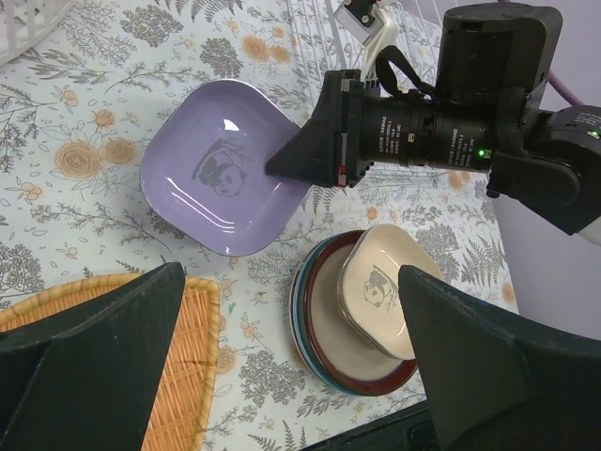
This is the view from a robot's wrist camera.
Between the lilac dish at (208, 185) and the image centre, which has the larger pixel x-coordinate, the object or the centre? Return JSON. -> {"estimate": "the centre"}
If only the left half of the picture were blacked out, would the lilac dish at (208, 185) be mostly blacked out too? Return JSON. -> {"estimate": "yes"}
